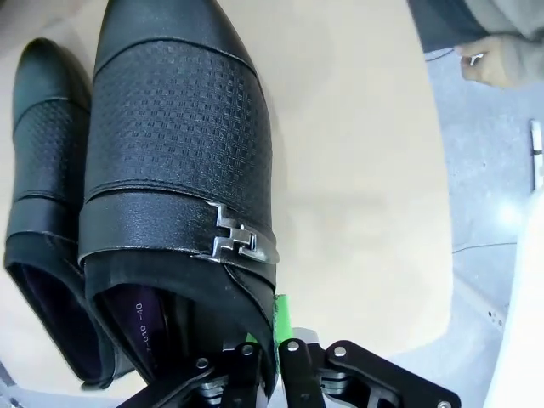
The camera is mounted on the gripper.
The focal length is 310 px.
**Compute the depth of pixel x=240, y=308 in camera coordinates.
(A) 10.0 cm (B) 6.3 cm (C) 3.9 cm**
(A) 10.0 cm

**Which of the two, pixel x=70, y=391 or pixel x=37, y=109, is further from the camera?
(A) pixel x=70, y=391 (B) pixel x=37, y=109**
(A) pixel x=70, y=391

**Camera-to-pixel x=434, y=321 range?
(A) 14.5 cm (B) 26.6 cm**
(B) 26.6 cm

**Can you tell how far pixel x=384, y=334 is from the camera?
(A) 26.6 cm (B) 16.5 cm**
(A) 26.6 cm

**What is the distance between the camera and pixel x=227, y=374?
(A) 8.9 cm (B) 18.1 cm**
(A) 8.9 cm

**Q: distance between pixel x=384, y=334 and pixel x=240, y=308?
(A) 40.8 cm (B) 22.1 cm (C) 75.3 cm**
(B) 22.1 cm

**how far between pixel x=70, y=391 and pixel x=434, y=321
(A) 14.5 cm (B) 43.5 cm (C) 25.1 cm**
(B) 43.5 cm

